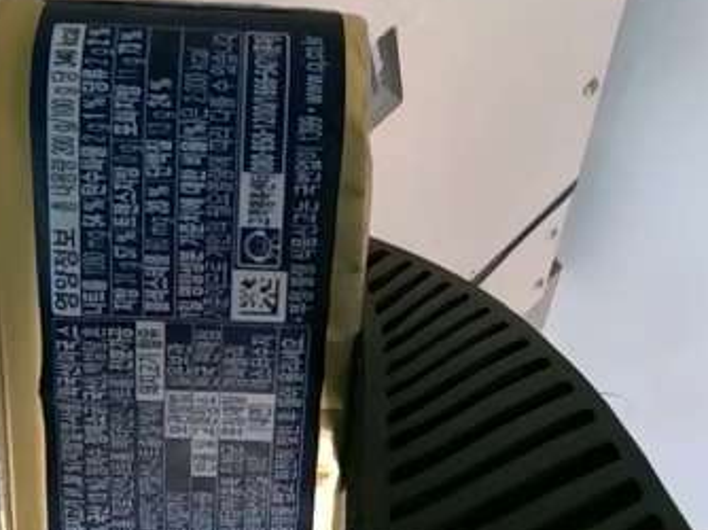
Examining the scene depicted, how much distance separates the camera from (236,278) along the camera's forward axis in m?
0.10

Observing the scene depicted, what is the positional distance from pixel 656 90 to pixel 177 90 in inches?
24.94

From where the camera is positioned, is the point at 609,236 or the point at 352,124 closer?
the point at 352,124

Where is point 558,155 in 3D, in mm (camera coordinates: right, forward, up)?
(157, 672, 85)

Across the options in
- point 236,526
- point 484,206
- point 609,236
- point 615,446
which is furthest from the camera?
point 609,236

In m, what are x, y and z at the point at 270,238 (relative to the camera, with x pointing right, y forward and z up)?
(-0.011, 0.102, 0.003)

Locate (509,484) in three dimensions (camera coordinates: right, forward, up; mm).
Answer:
(15, 86, -22)

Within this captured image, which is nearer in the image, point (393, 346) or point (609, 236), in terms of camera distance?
point (393, 346)

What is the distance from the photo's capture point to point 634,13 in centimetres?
62.2

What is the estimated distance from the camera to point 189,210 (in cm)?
10.0

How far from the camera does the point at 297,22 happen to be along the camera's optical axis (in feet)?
0.33

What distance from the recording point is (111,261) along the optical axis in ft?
0.33

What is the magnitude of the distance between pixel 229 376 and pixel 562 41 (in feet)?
1.50

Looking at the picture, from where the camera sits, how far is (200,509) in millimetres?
111

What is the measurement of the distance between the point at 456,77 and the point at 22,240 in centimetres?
36.3

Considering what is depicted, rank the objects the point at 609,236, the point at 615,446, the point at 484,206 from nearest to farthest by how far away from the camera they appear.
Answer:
1. the point at 615,446
2. the point at 484,206
3. the point at 609,236

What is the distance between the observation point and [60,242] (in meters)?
0.10

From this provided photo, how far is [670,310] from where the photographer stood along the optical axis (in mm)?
883

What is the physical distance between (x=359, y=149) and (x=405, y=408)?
0.03 meters

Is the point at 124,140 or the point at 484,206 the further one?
the point at 484,206

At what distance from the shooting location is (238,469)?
0.11 m

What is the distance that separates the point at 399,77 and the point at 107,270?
31.0 centimetres

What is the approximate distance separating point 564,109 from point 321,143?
1.748 feet
